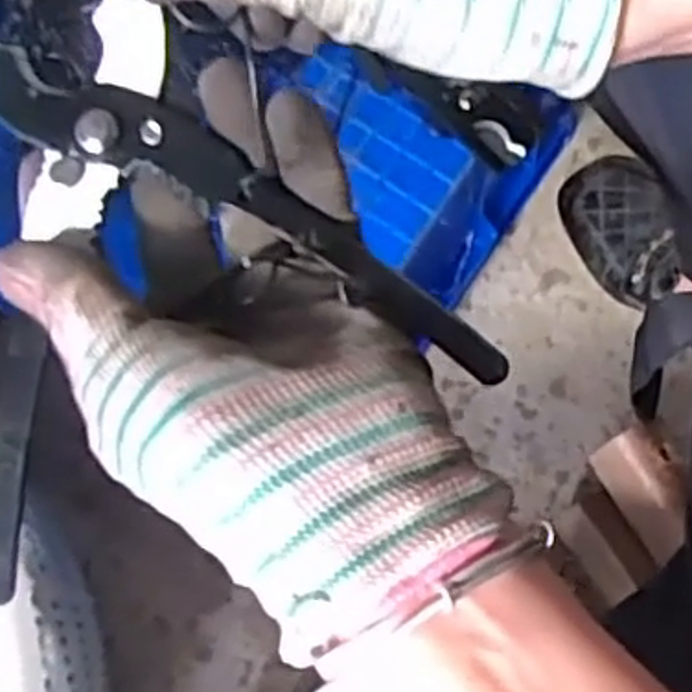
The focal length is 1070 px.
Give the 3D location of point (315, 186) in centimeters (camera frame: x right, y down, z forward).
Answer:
(-0.8, -4.4, 30.3)

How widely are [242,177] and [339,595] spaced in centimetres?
12.7

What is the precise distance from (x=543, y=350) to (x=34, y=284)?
49.7 cm

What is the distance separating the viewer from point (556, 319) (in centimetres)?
73.9

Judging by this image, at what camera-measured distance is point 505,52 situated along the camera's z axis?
260 mm

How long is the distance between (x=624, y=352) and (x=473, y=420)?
115mm

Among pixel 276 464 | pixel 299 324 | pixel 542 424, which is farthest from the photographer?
pixel 542 424

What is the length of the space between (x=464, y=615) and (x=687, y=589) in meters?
0.161

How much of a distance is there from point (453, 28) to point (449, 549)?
0.392ft

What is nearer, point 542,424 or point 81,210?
point 81,210

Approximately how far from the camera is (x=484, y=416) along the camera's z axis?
724 mm

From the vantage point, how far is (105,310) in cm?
26.1

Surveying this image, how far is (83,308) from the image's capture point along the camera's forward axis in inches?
10.44

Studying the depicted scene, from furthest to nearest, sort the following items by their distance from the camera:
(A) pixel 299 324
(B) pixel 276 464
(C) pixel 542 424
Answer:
1. (C) pixel 542 424
2. (A) pixel 299 324
3. (B) pixel 276 464

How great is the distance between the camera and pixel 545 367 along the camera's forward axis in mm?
728

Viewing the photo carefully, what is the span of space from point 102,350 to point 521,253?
1.749 ft

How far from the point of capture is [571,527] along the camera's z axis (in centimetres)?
67.8

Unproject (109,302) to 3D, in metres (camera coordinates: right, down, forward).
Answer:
(-0.056, -0.010, 0.263)

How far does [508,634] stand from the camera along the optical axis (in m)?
0.229

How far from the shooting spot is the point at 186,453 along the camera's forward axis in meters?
0.237

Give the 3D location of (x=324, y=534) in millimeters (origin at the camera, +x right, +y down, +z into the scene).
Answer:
(-4, 41, 230)
